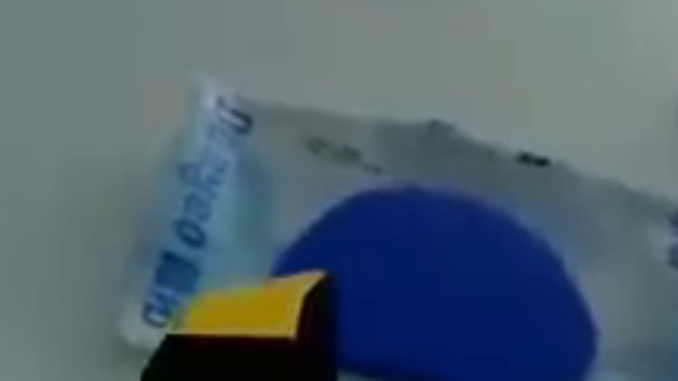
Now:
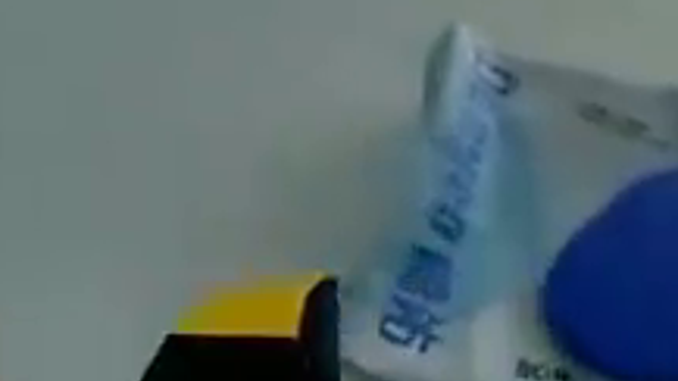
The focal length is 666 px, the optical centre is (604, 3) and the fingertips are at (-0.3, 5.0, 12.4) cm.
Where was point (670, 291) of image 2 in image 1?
[366, 290]
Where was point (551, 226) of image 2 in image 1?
[274, 237]
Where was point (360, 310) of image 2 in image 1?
[127, 301]
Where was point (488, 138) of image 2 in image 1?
[228, 169]
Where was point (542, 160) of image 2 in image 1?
[271, 185]
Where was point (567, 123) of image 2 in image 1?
[293, 154]
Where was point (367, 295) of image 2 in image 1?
[131, 289]
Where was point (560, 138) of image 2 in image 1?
[287, 167]
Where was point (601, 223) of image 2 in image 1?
[313, 234]
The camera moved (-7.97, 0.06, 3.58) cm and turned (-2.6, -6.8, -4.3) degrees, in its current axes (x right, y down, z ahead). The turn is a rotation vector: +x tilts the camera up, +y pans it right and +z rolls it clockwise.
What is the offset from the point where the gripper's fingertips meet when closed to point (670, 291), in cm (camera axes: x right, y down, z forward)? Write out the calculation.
Match in image 1: (366, 290)
Lens distortion: too large to triangulate
Depth by eye ≈ 17.1 cm
Right of the camera ≈ 1.8 cm
Down from the camera ≈ 8.0 cm
From the fingertips = (right, down, depth) - fingertips = (1.8, 8.0, 17.1) - (-0.3, 5.0, 12.4) = (2.1, 3.0, 4.7) cm
Between the fingers? no
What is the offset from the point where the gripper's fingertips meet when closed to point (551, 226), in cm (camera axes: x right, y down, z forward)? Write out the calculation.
Match in image 1: (274, 237)
Lens distortion: too large to triangulate
Depth by eye ≈ 17.8 cm
Right of the camera ≈ -1.5 cm
Down from the camera ≈ 6.2 cm
From the fingertips = (right, down, depth) - fingertips = (-1.5, 6.2, 17.8) - (-0.3, 5.0, 12.4) = (-1.2, 1.2, 5.4) cm
Between the fingers? no
